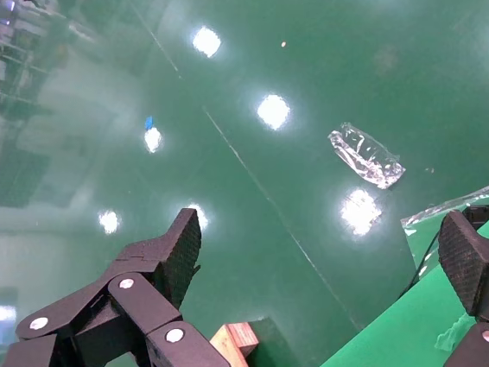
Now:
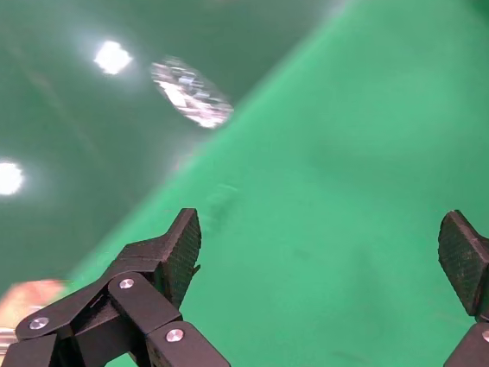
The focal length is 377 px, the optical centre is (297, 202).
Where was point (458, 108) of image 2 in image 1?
out of view
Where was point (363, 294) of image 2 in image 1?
out of view
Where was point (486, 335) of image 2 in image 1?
on the gripper
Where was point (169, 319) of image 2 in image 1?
on the gripper
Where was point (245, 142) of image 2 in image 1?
hidden
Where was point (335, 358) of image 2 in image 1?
out of view
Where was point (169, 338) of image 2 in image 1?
on the gripper
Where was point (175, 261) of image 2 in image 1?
on the gripper
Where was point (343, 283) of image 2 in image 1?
out of view
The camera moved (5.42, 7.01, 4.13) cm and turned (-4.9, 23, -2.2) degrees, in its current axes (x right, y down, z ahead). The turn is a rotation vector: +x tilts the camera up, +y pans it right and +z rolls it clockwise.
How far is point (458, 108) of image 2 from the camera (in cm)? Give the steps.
Match in image 1: out of view, so can't triangulate
Estimated depth ≈ 23.8 cm
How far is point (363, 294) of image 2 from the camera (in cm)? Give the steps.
Match in image 1: out of view, so can't triangulate
Estimated depth ≈ 24.4 cm
